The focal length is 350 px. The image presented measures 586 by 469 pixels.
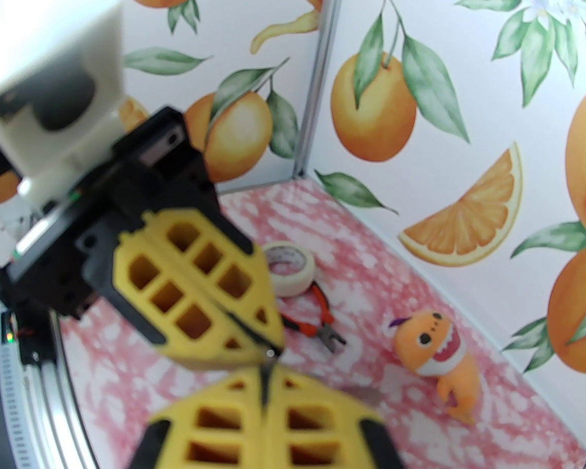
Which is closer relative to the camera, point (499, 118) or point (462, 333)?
point (499, 118)

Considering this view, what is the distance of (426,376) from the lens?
0.515 metres

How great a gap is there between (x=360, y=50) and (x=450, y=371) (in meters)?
0.718

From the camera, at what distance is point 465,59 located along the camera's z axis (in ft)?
1.719

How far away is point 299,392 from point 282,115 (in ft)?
2.929

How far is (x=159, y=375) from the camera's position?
43.7cm

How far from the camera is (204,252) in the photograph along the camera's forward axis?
0.376 feet

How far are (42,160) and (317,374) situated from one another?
49.9cm

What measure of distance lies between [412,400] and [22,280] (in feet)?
1.786

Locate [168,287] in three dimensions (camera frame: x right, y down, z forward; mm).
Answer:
(-41, 18, 106)

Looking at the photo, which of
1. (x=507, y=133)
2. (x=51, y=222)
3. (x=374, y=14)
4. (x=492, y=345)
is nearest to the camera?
(x=51, y=222)

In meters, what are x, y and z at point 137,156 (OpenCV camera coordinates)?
(-0.064, -0.032, 0.128)

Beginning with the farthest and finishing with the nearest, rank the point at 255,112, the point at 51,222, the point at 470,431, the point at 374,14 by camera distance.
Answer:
the point at 255,112 → the point at 374,14 → the point at 470,431 → the point at 51,222

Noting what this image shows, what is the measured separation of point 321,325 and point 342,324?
0.042m

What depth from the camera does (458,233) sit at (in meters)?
0.649

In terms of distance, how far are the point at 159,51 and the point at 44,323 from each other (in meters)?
0.574

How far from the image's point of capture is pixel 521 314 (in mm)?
543

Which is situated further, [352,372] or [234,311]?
[352,372]

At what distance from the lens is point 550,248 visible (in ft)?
1.558

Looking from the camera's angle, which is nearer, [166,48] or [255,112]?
[166,48]

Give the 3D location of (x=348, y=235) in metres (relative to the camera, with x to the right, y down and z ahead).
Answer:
(0.131, 0.002, 0.794)

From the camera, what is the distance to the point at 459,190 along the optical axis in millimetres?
628

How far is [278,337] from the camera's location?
0.112 m
